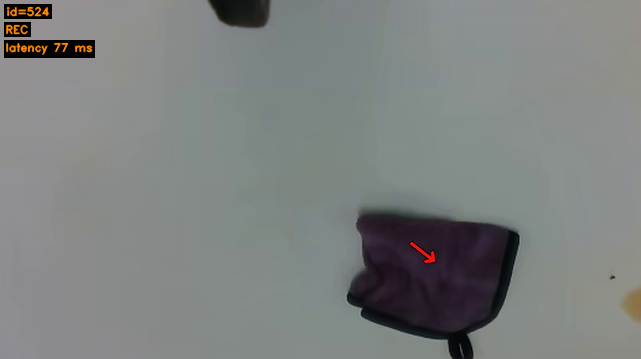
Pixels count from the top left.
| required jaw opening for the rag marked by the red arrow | 4.4 inches |
